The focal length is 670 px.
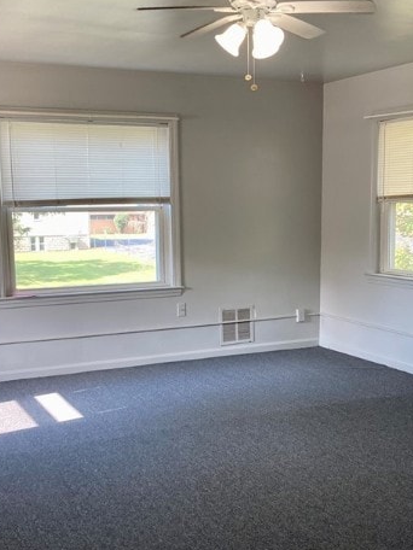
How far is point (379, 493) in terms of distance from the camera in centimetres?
317

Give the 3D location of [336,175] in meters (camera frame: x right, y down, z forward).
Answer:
(1.19, -0.91, 6.12)

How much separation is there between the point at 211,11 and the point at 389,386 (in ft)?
9.81

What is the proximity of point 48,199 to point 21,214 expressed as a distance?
24 cm

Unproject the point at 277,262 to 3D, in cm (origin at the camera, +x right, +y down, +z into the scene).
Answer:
(65, -12, 616)

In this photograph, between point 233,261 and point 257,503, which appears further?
point 233,261

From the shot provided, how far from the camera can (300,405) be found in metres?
4.56

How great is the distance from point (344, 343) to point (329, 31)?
296 cm

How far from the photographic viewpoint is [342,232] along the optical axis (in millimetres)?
6073

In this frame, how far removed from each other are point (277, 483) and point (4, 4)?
285cm

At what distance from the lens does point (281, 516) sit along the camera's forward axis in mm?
2966

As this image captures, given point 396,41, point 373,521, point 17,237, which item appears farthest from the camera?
point 17,237

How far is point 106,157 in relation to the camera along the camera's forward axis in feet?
17.9

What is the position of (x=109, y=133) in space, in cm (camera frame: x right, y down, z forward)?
(-78, -114, 546)

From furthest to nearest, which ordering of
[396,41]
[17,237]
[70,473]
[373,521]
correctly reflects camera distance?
1. [17,237]
2. [396,41]
3. [70,473]
4. [373,521]

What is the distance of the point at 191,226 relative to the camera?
5785 mm

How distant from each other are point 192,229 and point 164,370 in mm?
1235

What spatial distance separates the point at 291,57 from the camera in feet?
16.1

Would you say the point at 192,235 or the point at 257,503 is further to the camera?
the point at 192,235

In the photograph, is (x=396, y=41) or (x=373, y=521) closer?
(x=373, y=521)

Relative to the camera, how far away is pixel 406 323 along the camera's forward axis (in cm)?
539

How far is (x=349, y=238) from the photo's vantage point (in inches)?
236

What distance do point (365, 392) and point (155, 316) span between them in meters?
1.91
